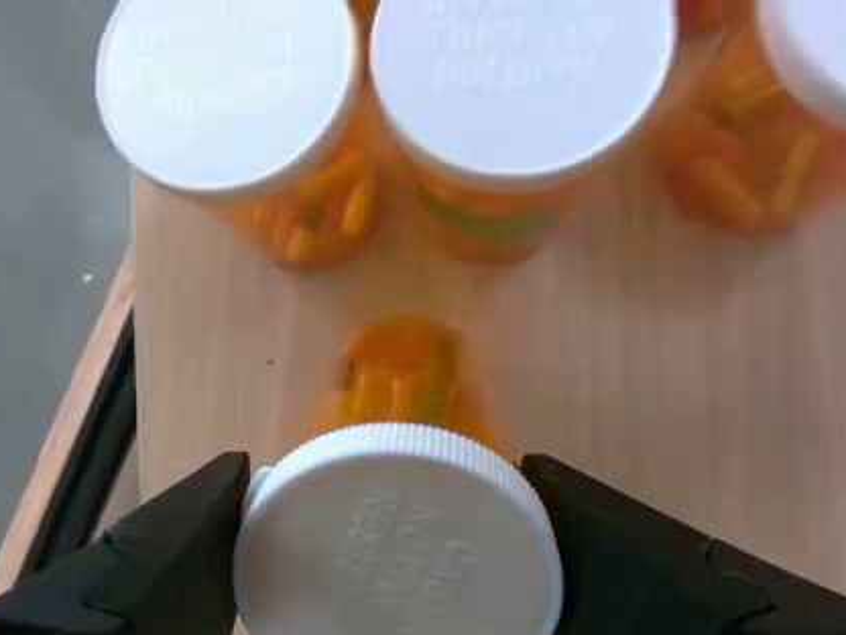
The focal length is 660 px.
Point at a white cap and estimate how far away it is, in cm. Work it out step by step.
Position in the image: (397, 579)
Edge pixels: (234, 568), (560, 568)
Apparent size = 560 - 234 = 326 px
Actual size ≈ 4.2 cm
Depth = focal length × actual size / apparent size = 660 × 4.2 / 326 = 8.5 cm
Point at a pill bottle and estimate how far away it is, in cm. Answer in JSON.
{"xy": [519, 82], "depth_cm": 9.4}
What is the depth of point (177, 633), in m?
0.070
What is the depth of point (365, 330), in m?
0.158
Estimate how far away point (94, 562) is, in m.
0.067
